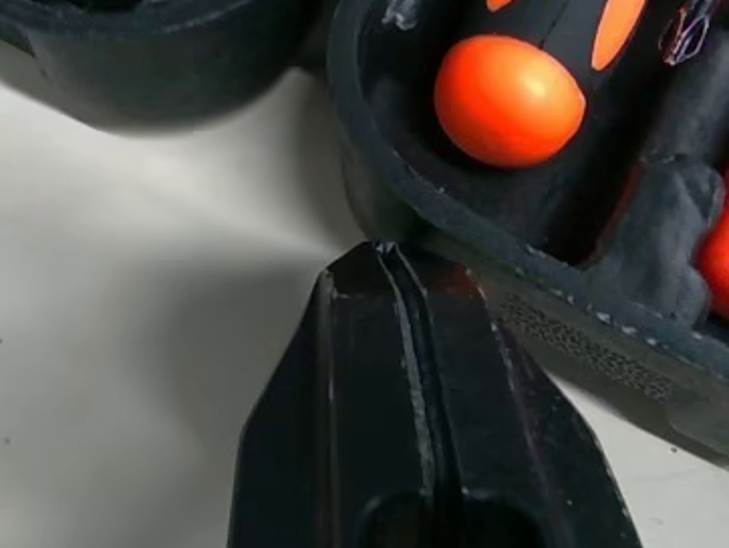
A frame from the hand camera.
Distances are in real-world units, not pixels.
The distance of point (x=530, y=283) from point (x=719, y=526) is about 46 mm.
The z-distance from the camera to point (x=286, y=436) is 65 mm.
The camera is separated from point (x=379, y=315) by 76 mm.
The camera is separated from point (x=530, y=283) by 92 mm.
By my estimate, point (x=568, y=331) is 99 mm from the camera.
